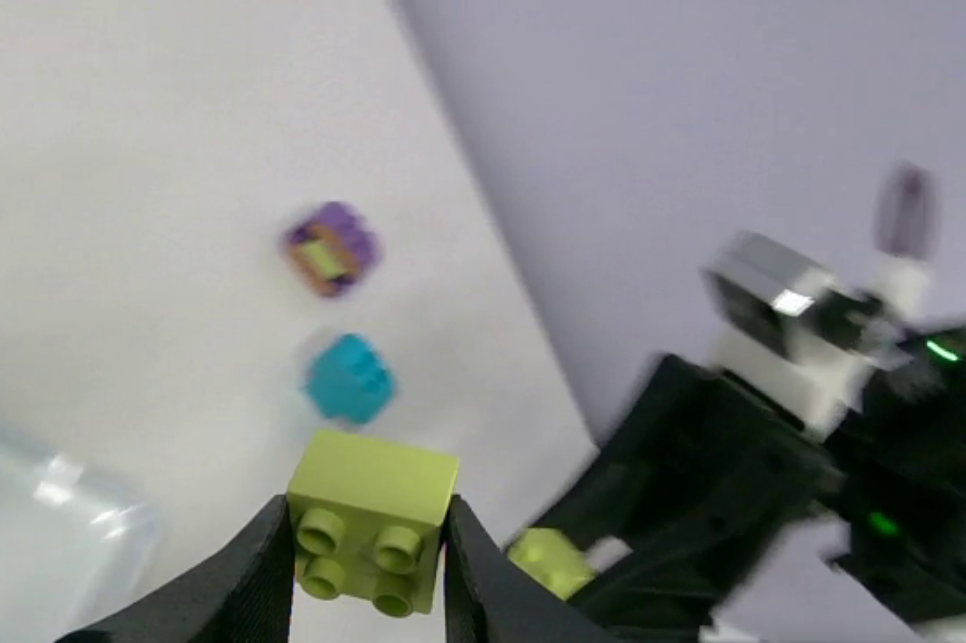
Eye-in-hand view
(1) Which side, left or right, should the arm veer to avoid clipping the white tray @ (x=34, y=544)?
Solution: Right
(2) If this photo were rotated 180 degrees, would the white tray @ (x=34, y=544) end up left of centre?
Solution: No
